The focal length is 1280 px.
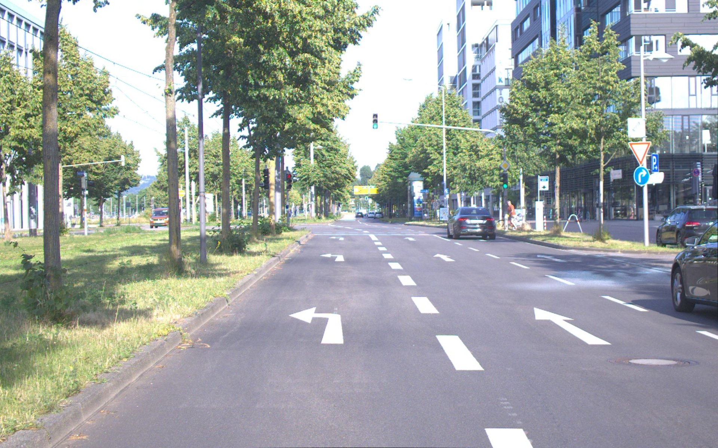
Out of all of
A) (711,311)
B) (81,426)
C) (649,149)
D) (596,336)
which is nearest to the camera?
(81,426)

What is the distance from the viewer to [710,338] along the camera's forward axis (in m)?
14.7

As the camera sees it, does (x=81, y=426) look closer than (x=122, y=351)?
Yes

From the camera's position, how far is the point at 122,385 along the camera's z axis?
9.90 meters

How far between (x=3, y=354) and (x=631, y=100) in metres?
35.1

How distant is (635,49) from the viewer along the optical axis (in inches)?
1748

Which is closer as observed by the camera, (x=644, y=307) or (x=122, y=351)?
(x=122, y=351)

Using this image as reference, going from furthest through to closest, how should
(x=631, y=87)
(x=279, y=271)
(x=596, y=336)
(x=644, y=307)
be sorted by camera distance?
(x=631, y=87), (x=279, y=271), (x=644, y=307), (x=596, y=336)

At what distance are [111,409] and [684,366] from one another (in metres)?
5.56

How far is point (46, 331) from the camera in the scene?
43.3 ft

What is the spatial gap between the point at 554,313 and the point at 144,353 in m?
7.72

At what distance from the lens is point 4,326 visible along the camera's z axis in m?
14.4

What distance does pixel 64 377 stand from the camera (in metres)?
9.89

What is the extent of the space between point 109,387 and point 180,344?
3.38 meters

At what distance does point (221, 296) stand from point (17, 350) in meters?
6.67

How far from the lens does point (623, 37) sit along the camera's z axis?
144ft

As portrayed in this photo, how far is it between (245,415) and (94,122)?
54.3m

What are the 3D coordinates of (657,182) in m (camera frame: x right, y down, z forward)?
(9.45, -1.14, 40.15)

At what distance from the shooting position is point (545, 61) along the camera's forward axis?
53.0 m

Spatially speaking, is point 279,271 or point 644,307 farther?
point 279,271

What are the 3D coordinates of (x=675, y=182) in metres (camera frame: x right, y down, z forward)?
(10.03, -1.15, 40.36)

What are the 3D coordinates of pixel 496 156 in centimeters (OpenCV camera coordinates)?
(801, -360, 7332)

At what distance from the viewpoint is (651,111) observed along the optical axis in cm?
4407
